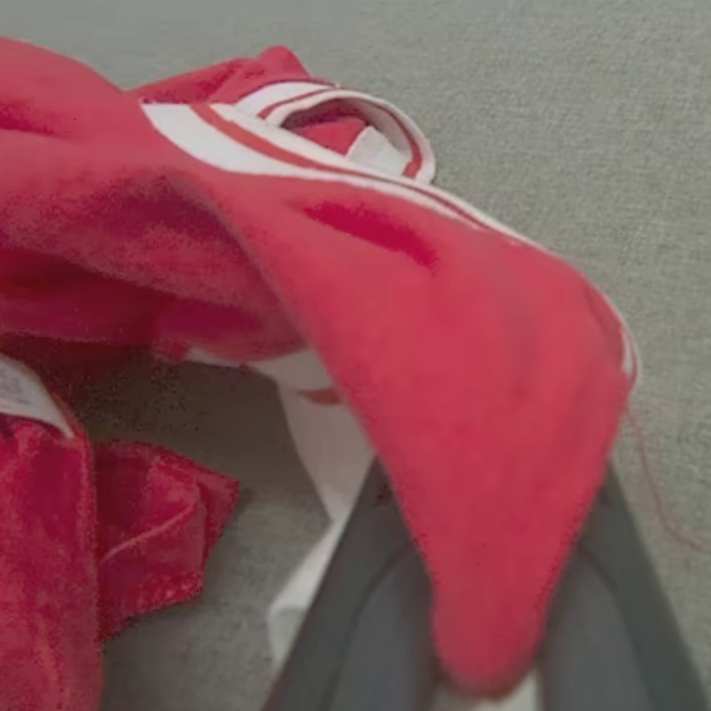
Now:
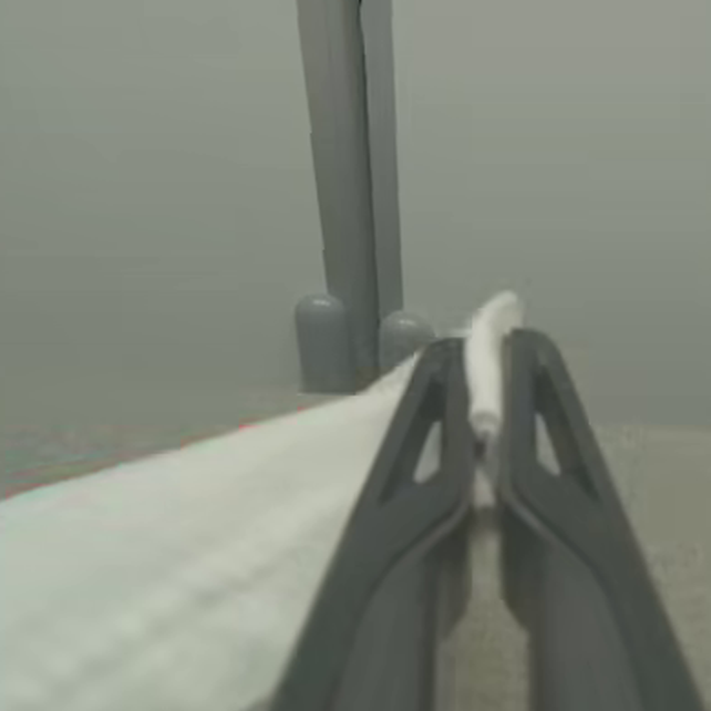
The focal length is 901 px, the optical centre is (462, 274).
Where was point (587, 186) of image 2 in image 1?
out of view
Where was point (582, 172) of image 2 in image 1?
out of view
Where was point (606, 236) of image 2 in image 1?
out of view
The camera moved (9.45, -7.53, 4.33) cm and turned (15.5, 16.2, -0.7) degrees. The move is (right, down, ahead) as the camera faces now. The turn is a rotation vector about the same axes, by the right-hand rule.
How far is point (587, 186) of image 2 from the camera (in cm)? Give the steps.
Same point in image 1: out of view, so can't triangulate
Depth ~ 56.5 cm
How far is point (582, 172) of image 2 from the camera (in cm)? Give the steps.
Same point in image 1: out of view, so can't triangulate
Depth ~ 56.1 cm
